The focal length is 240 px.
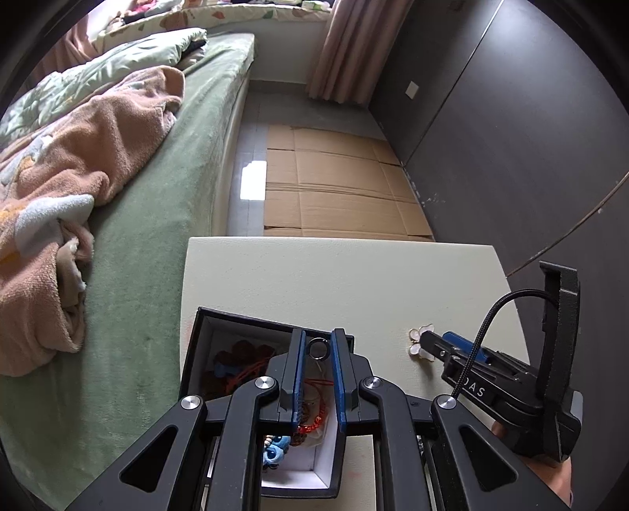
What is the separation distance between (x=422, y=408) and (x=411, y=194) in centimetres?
111.9

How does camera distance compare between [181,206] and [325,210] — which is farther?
[325,210]

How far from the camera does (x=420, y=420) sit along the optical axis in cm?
6.2

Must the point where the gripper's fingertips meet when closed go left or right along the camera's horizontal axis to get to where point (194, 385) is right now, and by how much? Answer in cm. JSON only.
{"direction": "left", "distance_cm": 8.0}

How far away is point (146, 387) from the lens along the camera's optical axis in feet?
0.49

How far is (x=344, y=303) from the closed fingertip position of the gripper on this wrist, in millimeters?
101

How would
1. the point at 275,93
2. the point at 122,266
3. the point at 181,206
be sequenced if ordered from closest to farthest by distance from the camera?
1. the point at 122,266
2. the point at 181,206
3. the point at 275,93

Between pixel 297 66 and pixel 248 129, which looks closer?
pixel 248 129

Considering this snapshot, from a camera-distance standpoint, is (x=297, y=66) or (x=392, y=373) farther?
(x=297, y=66)

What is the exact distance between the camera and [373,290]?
24.1 centimetres

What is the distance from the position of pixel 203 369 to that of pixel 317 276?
5.27 inches

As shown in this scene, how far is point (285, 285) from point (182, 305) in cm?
9.7

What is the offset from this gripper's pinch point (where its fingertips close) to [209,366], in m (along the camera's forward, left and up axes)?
(0.025, 0.078, -0.034)

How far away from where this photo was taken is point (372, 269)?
0.826 ft

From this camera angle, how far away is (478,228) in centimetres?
69.2

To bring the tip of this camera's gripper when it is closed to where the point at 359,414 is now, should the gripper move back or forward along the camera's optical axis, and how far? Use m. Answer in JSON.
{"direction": "back", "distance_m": 0.064}

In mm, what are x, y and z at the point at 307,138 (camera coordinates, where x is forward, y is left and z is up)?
(1056, 43, 657)

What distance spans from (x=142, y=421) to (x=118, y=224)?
20.7 cm

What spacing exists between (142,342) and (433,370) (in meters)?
0.28

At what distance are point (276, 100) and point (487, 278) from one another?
147.7 centimetres

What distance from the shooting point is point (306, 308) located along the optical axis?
8.54 inches

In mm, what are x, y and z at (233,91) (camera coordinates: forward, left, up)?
(500, 229, 502)

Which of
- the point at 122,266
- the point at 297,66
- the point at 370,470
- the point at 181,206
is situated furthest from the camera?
the point at 297,66

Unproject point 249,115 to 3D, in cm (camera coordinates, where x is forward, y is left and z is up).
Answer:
(106.7, 36.2, 85.0)

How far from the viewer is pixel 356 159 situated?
3.456 feet

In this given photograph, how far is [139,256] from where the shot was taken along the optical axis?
19.7 centimetres

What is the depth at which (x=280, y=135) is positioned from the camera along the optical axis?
1.03 metres
